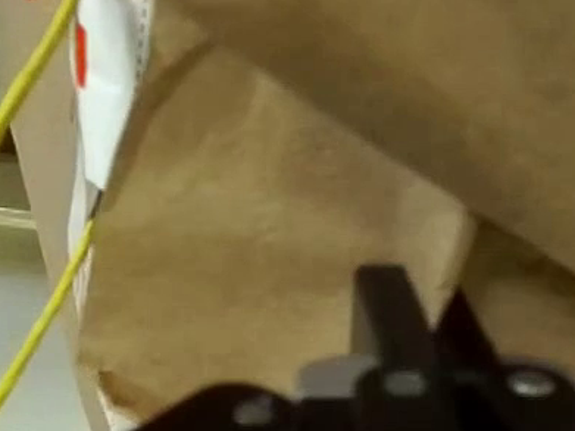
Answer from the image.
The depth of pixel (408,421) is 11.8 centimeters.
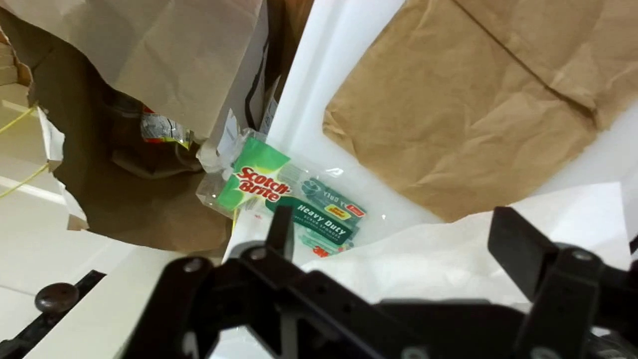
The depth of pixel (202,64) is 45.8 centimeters.
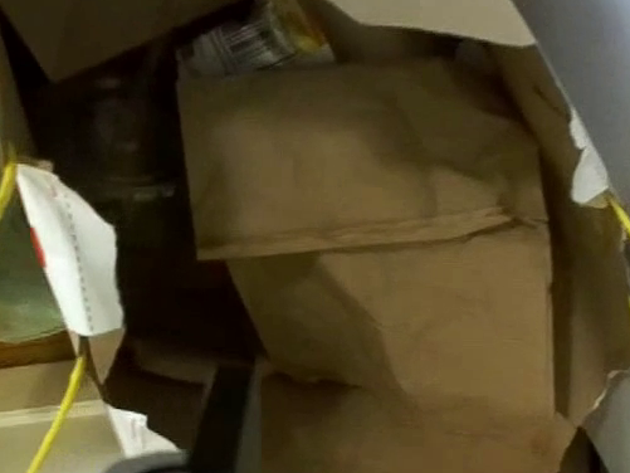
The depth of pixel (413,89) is 43.0 centimeters.
